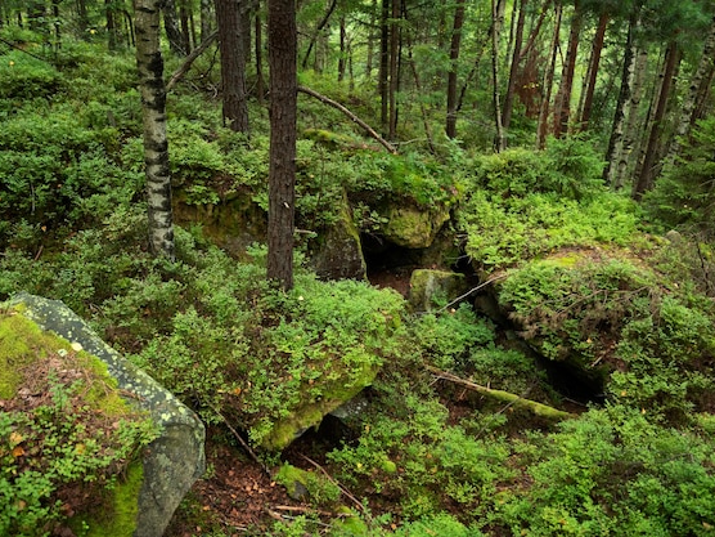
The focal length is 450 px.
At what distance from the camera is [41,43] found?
1156 cm

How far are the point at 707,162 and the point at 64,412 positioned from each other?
1178 centimetres

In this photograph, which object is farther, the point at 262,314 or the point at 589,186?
the point at 589,186

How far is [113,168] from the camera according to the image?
7513mm

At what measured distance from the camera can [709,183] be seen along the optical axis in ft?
31.8

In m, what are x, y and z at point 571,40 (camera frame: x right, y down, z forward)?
(6.34, -6.74, 13.11)

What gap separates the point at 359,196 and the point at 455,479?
19.2 ft

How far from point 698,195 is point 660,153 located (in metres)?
16.1

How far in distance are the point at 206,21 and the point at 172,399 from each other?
15.5m

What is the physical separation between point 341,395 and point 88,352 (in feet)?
9.46

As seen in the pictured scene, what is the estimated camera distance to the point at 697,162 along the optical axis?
967cm

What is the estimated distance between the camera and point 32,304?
3.92 meters

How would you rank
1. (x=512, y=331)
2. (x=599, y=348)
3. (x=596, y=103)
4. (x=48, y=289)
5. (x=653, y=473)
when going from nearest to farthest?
(x=653, y=473) < (x=48, y=289) < (x=599, y=348) < (x=512, y=331) < (x=596, y=103)

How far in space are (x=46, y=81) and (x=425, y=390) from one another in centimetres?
987

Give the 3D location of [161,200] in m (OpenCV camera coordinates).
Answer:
(-2.68, -0.93, 6.12)

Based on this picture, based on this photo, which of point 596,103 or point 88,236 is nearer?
point 88,236

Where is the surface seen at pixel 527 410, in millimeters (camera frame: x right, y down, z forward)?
(2685, 2227, 6989)

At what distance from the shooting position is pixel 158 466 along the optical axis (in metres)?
3.40

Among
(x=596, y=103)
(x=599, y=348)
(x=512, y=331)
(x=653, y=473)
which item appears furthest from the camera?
(x=596, y=103)

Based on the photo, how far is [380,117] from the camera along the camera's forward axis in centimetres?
1665

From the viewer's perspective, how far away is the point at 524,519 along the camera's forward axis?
4.89m

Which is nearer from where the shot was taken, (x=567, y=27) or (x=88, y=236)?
(x=88, y=236)

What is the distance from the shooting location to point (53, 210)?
6.89 m
